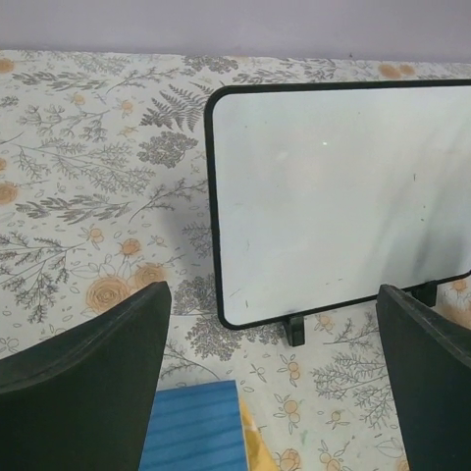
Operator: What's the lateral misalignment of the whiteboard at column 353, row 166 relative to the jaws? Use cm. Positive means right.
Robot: 6.3
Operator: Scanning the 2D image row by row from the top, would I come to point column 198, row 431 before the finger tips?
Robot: no
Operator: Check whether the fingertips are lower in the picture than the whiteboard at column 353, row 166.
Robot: yes
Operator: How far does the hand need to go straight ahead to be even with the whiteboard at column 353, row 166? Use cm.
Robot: 19.9
